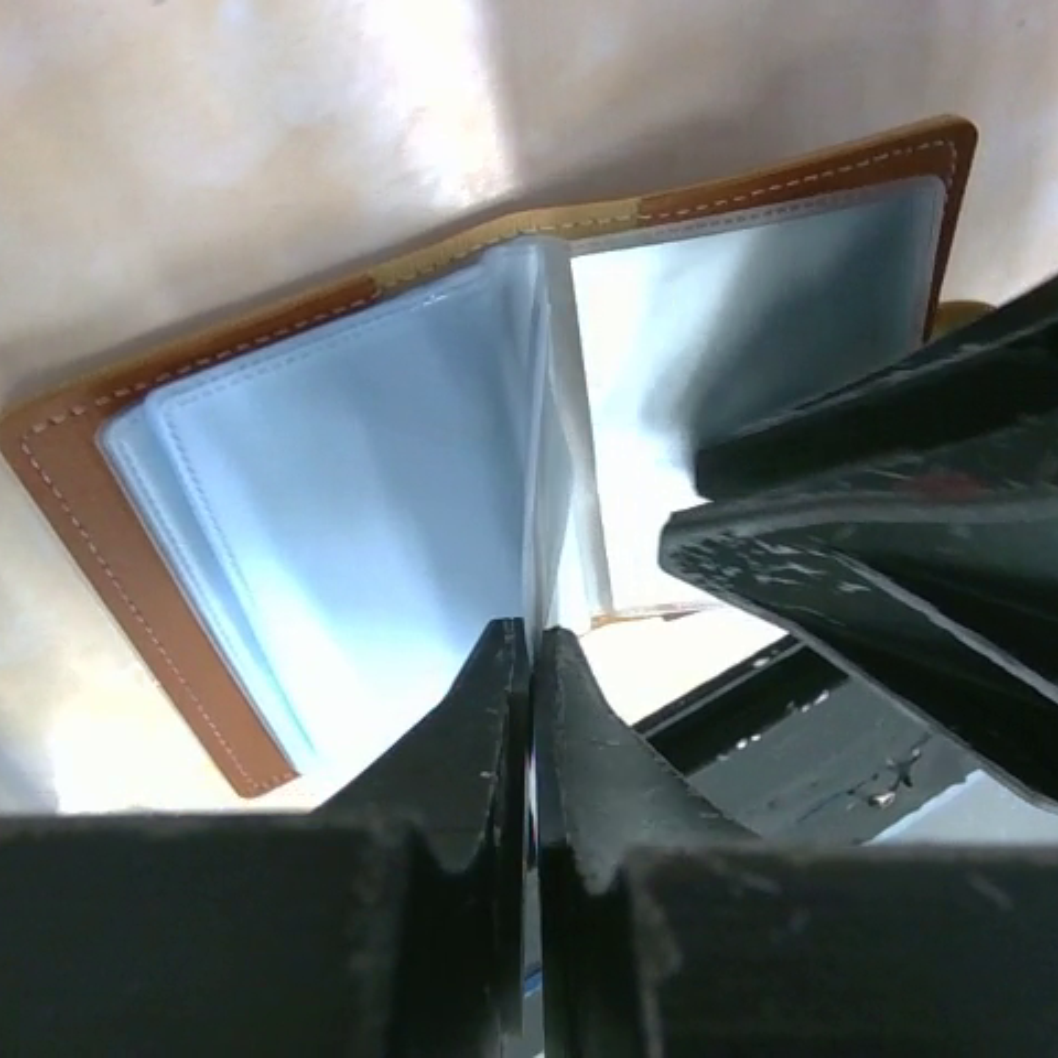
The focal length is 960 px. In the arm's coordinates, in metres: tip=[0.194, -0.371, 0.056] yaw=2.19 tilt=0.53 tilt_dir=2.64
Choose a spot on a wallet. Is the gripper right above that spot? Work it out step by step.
Wallet: pixel (373, 468)
Spot straight below the gripper: (435, 526)
Offset right in the picture ≈ -0.010 m
Offset up in the picture ≈ 0.015 m
Picture right, in the arm's axes = (cos(yaw), sin(yaw)) = (cos(2.19), sin(2.19)) = (-0.580, 0.814)
Picture up, in the arm's axes = (-sin(yaw), cos(yaw)) = (-0.814, -0.580)
Move = offset right × picture right + offset up × picture up = -0.010 × (-0.580, 0.814) + 0.015 × (-0.814, -0.580) = (-0.006, -0.017) m
Target = tip + move = (0.194, -0.371) + (-0.006, -0.017) = (0.188, -0.388) m
Length of the move = √((-0.006)² + (-0.017)²) = 0.018 m
Lined up (within 0.02 m)? 0.018 < 0.02, so yes
